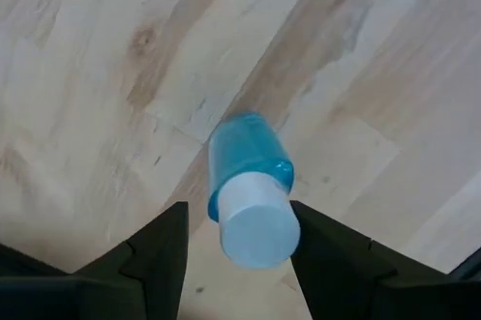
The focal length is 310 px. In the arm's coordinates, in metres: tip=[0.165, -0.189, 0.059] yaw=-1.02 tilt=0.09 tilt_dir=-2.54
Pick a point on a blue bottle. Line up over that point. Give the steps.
Blue bottle: at (251, 191)
Going straight down, the gripper lands at: (234, 211)
Offset right in the picture ≈ 0.004 m
Offset up in the picture ≈ 0.014 m
Picture right, in the arm's axes = (cos(yaw), sin(yaw)) = (cos(-1.02), sin(-1.02)) = (0.523, -0.852)
Picture up, in the arm's axes = (-sin(yaw), cos(yaw)) = (0.852, 0.523)
Move = offset right * picture right + offset up * picture up = 0.004 * (0.523, -0.852) + 0.014 * (0.852, 0.523) = (0.014, 0.004) m
Target = tip + move = (0.165, -0.189) + (0.014, 0.004) = (0.179, -0.185) m
Length of the move = sqrt(0.014^2 + 0.004^2) = 0.015 m
Already lined up (within 0.02 m)? 0.015 < 0.02, so yes
